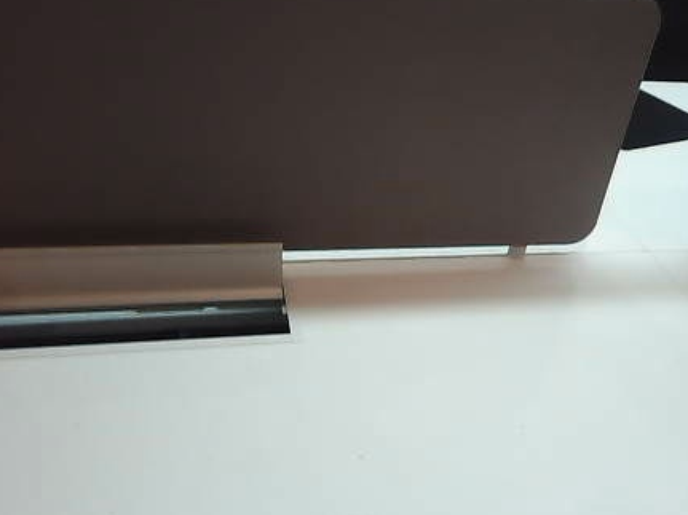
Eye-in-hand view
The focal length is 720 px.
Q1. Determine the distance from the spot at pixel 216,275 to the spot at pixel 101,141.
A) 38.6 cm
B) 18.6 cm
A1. B

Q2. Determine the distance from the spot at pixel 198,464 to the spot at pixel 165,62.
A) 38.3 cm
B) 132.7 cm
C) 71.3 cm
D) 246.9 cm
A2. A

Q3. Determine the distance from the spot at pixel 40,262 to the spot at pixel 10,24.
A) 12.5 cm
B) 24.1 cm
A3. B

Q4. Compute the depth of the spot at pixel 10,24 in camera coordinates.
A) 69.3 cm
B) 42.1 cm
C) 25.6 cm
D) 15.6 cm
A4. A

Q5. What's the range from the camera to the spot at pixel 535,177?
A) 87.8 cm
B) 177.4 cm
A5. A

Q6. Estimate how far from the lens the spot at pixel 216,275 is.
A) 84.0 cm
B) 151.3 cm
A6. A

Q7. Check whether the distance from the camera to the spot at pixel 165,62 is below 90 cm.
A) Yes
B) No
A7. A

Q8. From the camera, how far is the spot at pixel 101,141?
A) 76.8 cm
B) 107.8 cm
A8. A

